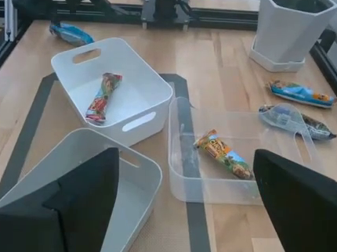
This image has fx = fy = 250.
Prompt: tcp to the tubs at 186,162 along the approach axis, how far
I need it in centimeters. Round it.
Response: Roughly 26 cm

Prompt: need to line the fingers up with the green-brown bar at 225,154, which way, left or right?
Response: Right

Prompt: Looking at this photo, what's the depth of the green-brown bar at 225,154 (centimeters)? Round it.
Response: Roughly 40 cm

